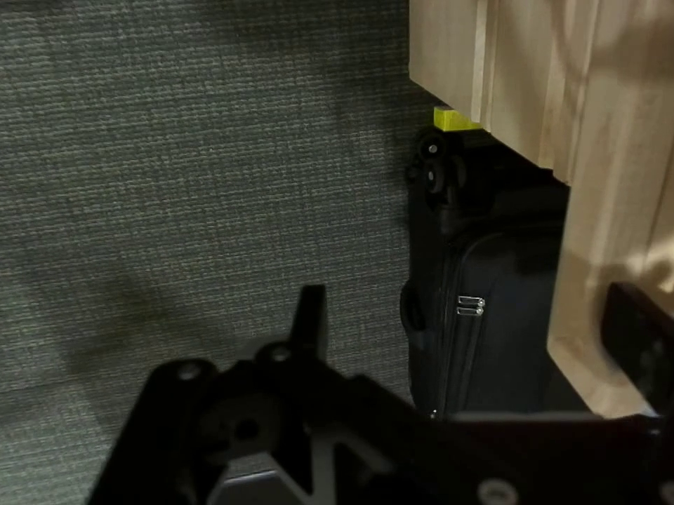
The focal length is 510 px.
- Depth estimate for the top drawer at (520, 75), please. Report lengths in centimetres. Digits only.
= 39.6
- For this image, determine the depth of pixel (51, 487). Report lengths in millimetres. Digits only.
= 1098
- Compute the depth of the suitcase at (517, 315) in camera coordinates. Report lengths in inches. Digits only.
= 29.9
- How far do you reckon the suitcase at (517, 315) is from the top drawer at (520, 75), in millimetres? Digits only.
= 451
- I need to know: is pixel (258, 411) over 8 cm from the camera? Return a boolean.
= True
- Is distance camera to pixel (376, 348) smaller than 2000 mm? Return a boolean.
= True
